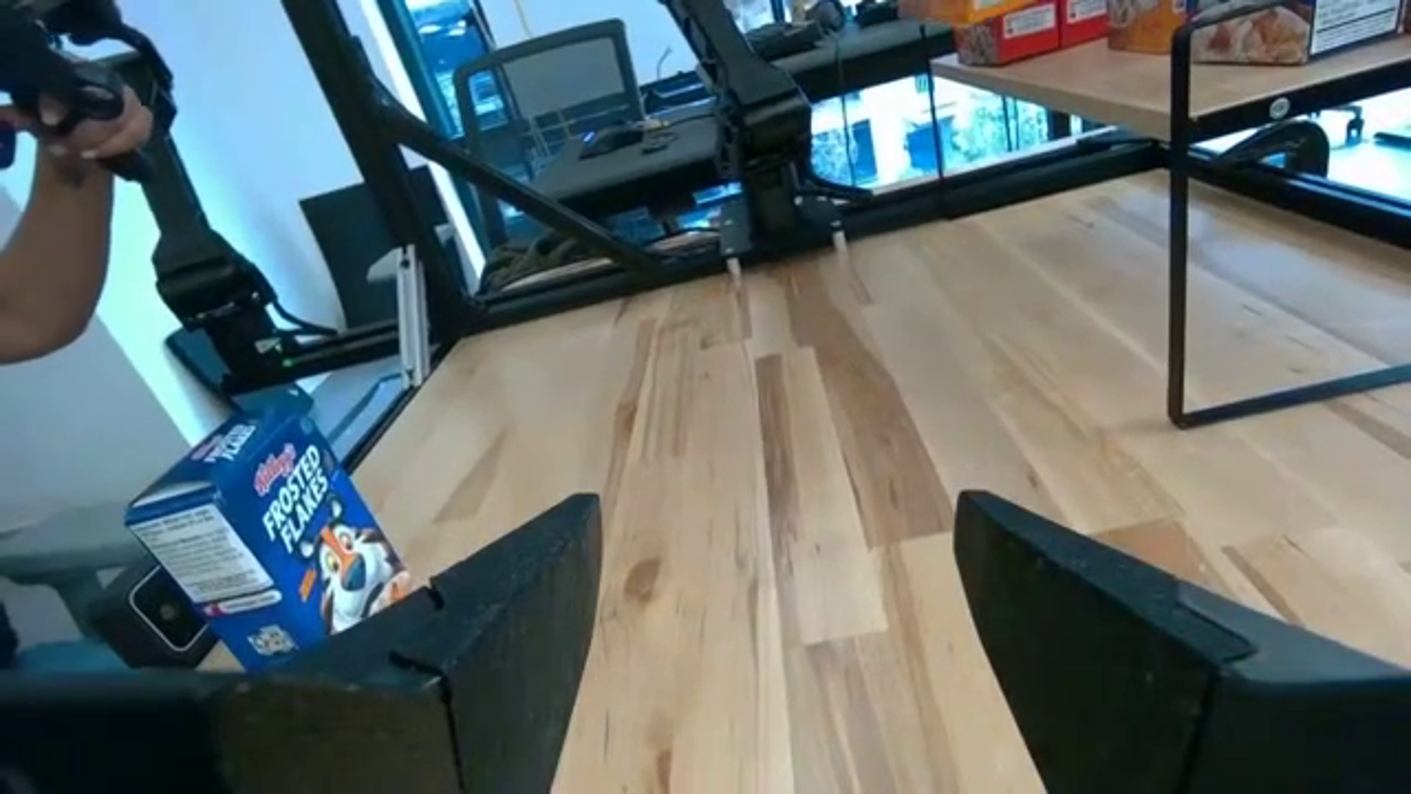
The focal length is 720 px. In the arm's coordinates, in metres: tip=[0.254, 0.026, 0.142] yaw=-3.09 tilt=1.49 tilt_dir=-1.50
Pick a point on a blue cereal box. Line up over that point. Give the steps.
Blue cereal box: at (252, 521)
Where the gripper would land: below the picture
Error right in the picture ≈ -0.217 m
Error up in the picture ≈ 0.144 m
Picture right, in the arm's axes = (cos(yaw), sin(yaw)) = (cos(-3.09), sin(-3.09)) = (-0.999, -0.052)
Picture up, in the arm's axes = (-sin(yaw), cos(yaw)) = (0.052, -0.999)
Move = error right × picture right + error up × picture up = -0.217 × (-0.999, -0.052) + 0.144 × (0.052, -0.999) = (0.224, -0.133) m
Goal = tip + move = (0.254, 0.026) + (0.224, -0.133) = (0.478, -0.107) m
Length of the move = √(0.224² + (-0.133)²) = 0.261 m
Lined up before moving (within 0.02 m)? 0.261 ≥ 0.02, so no
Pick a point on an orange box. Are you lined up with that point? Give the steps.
Orange box: at (1154, 31)
Where the gripper would land: below the picture
Error right in the picture ≈ 0.246 m
Error up in the picture ≈ 0.359 m
Picture right, in the arm's axes = (cos(yaw), sin(yaw)) = (cos(-3.09), sin(-3.09)) = (-0.999, -0.052)
Picture up, in the arm's axes = (-sin(yaw), cos(yaw)) = (0.052, -0.999)
Move = error right × picture right + error up × picture up = 0.246 × (-0.999, -0.052) + 0.359 × (0.052, -0.999) = (-0.227, -0.371) m
Goal = tip + move = (0.254, 0.026) + (-0.227, -0.371) = (0.027, -0.345) m
Length of the move = √((-0.227)² + (-0.371)²) = 0.435 m
Lined up (within 0.02 m)? 0.435 ≥ 0.02, so no
